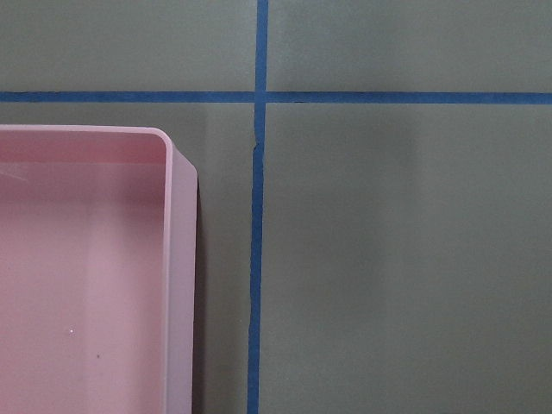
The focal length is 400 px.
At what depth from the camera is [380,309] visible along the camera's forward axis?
354 millimetres

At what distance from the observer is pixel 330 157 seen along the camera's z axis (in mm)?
360

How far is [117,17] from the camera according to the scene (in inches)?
14.69

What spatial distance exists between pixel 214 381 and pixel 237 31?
0.319 m

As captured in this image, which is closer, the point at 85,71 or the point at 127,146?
the point at 127,146

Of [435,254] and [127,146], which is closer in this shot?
[127,146]

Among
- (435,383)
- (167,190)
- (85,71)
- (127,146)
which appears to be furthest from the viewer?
(85,71)

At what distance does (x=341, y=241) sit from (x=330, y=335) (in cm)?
8.5

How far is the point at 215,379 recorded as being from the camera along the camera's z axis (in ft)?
1.175

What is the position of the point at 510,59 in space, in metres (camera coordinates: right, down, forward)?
(0.208, -0.131, 0.355)

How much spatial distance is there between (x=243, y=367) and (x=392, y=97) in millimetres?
278

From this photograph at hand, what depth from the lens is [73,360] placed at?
36.0 cm

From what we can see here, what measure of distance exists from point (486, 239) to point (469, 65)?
6.12 inches

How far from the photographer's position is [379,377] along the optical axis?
35.2 cm

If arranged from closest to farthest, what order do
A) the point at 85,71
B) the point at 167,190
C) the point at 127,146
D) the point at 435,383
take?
1. the point at 167,190
2. the point at 127,146
3. the point at 435,383
4. the point at 85,71

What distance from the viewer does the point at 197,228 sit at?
363 millimetres

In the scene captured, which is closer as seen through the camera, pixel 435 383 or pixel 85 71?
pixel 435 383

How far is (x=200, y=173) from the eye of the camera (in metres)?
0.365

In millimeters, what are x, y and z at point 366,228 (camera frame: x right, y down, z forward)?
(80, 20, 357)

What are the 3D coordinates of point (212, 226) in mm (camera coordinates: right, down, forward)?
(-59, 19, 362)

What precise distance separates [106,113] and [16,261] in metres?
0.160

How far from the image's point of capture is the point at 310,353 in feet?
1.166

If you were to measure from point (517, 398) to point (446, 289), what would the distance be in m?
0.112
